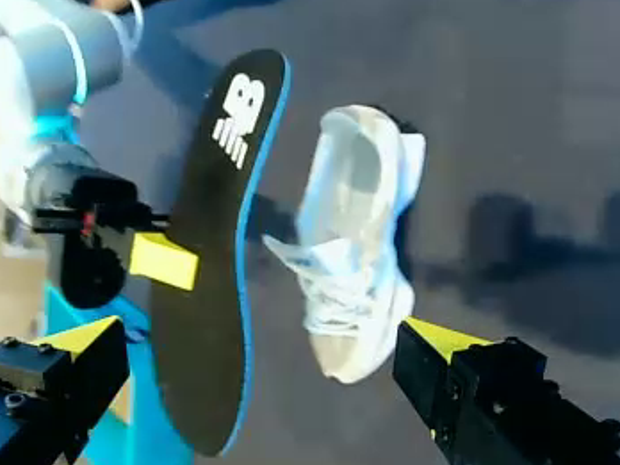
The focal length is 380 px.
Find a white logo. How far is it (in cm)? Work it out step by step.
Position in the image: (243, 102)
Edge pixels: (226, 151), (251, 78)
Size in pixels = √((251 - 226)² + (151 - 78)²) = 77 px
Real size ≈ 4.8 cm
Distance from the camera = focal length × real size / size in pixels = 380 × 4.8 / 77 = 23.7 cm
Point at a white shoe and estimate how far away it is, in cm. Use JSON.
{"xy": [366, 171], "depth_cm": 39.3}
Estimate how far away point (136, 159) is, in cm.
74.0
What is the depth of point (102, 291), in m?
0.288
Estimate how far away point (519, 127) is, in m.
0.322
